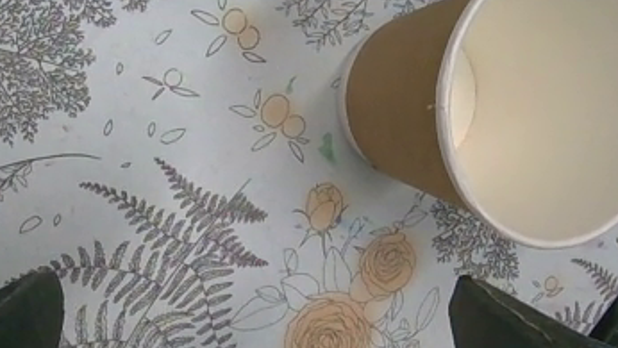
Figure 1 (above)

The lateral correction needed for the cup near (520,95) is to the right.
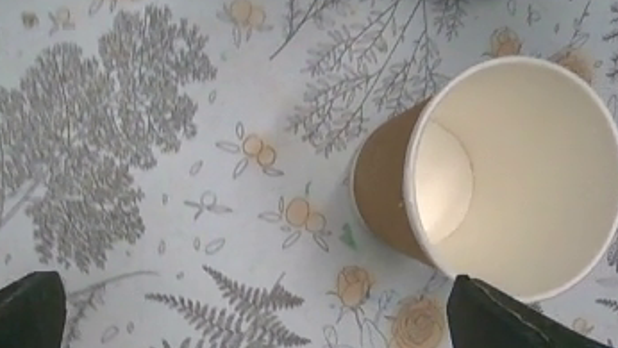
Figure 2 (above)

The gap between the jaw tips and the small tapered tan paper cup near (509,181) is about 20 centimeters.
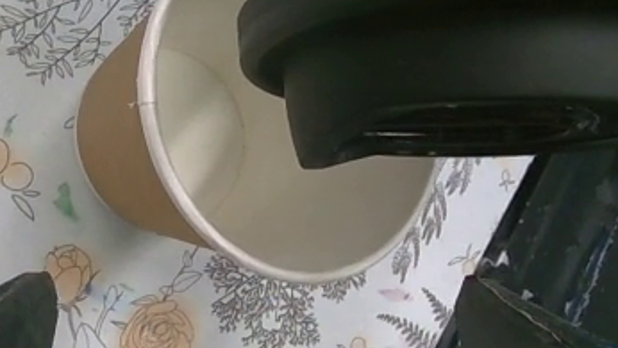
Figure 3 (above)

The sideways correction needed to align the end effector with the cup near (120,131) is 3 centimeters to the left.
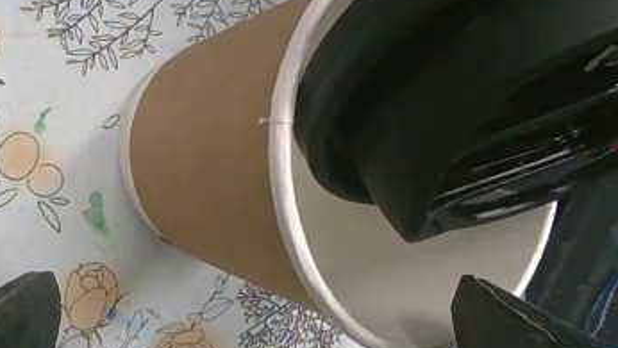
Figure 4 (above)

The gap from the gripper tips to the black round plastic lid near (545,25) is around 8 centimeters.
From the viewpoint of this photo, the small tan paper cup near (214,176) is 14 centimeters away.
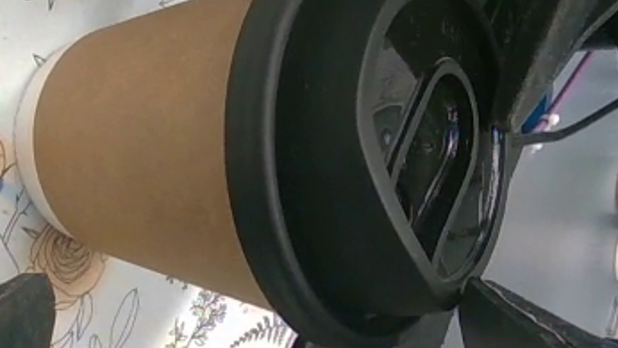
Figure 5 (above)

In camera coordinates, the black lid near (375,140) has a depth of 12 centimeters.
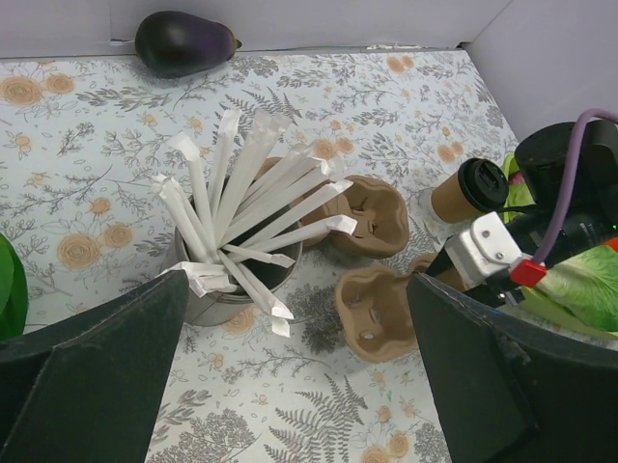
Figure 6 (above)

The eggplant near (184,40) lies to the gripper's left.
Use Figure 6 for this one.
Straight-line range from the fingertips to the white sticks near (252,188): 19 centimeters.
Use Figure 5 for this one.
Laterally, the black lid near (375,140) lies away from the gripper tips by 2 centimeters to the right.
